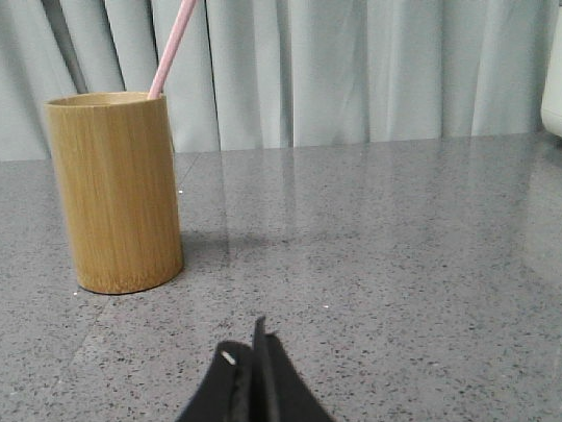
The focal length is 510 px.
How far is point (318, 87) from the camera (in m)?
0.734
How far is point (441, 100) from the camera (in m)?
0.729
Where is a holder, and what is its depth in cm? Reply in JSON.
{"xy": [116, 192], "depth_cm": 33.6}
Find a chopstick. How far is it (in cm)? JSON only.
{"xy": [171, 47], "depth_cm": 33.5}
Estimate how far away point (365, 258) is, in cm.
39.2
